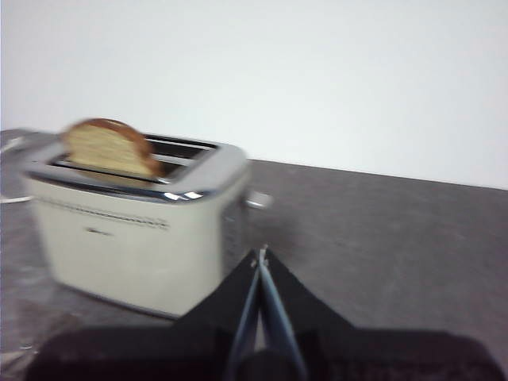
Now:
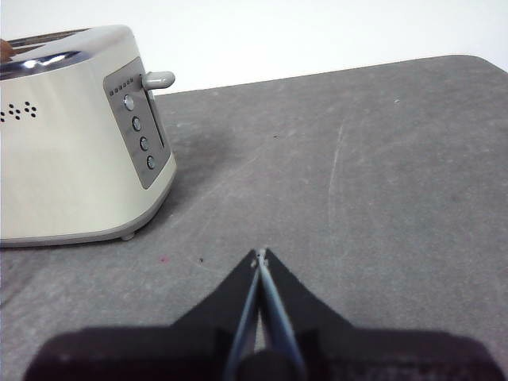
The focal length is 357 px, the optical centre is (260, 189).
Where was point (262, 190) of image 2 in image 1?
hidden
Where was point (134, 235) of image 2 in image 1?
hidden
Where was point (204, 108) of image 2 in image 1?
[279, 187]
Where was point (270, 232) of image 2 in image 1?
hidden
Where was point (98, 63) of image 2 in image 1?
[220, 197]
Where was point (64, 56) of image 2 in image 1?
[198, 195]
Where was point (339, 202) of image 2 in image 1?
hidden
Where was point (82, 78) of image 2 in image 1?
[206, 210]
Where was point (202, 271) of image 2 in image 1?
out of view
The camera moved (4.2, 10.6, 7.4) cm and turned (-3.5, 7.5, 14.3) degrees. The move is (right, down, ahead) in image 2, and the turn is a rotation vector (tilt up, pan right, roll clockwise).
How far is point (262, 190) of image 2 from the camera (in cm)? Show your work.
In image 1: hidden, so can't triangulate
Depth ≈ 40.9 cm
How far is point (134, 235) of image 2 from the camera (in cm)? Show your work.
In image 1: hidden, so can't triangulate
Depth ≈ 37.3 cm
